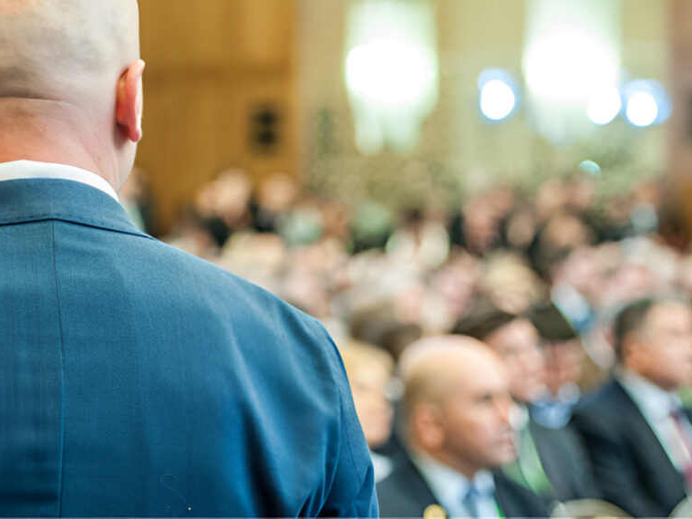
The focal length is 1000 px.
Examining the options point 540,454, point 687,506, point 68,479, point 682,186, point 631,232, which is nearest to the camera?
point 68,479

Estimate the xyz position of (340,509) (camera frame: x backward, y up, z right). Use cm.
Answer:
(-126, -31, -1)

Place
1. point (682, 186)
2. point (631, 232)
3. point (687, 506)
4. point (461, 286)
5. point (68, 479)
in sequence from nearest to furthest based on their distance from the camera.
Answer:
point (68, 479), point (687, 506), point (461, 286), point (631, 232), point (682, 186)

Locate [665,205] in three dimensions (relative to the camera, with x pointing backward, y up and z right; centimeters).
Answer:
(-1584, 84, 499)

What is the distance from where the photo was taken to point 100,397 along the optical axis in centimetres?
109

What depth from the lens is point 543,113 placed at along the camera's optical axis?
1725cm

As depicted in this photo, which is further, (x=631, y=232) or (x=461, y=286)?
(x=631, y=232)

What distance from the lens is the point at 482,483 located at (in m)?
3.50

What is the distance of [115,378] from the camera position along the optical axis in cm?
111

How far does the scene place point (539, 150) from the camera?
17.2 meters

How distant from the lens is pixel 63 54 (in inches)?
47.3

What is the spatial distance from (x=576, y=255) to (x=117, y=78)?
309 inches

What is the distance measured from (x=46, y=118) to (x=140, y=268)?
0.74ft

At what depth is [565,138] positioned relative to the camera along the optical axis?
673 inches

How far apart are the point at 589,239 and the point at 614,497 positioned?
24.1 ft

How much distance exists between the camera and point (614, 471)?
14.2 ft

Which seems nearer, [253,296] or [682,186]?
[253,296]

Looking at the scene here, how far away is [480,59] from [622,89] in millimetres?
2426

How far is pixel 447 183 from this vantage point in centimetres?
1729

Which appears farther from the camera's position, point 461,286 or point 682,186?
point 682,186

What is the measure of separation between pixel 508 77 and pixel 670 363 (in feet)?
43.3

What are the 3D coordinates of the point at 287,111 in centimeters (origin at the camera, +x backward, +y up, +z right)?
(-1728, 254, -100)

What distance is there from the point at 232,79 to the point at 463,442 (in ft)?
48.1
